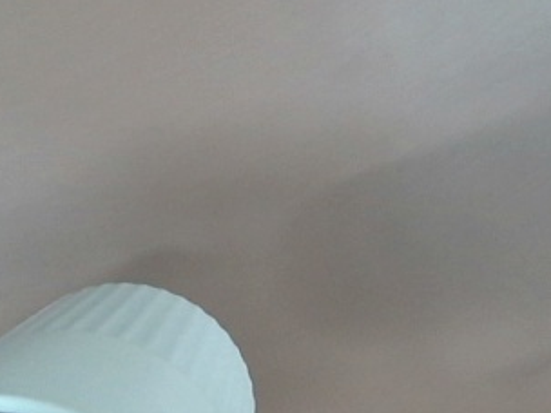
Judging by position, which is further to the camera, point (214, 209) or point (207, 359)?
point (214, 209)

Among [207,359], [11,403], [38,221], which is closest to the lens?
[11,403]

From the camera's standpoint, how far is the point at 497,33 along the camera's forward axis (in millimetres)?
294

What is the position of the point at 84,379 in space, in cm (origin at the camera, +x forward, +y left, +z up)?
(12.1, 3.3, -3.0)

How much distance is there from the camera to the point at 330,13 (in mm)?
298

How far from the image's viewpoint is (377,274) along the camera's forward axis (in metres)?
0.32

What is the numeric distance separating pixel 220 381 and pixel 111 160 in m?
0.18

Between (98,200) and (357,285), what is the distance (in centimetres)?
12.4

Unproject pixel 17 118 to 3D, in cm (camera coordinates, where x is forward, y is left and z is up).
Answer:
(31.6, 11.5, 3.9)

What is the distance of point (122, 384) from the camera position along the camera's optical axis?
123 millimetres

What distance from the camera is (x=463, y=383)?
32.1cm

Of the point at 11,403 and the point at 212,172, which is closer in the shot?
the point at 11,403

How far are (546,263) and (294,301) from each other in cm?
11.4

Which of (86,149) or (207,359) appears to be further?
(86,149)

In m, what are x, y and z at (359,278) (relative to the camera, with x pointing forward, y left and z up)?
(0.317, -0.038, -0.033)

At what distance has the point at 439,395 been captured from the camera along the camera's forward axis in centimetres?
32.3

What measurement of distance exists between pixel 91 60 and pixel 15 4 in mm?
40

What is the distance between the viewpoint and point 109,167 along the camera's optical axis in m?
0.32

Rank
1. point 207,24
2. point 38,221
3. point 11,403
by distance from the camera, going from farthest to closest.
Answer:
point 38,221, point 207,24, point 11,403

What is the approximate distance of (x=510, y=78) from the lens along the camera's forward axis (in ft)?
0.97

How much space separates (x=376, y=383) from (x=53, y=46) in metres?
0.21

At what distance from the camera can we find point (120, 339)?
0.461 ft

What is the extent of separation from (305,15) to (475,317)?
15.3 cm
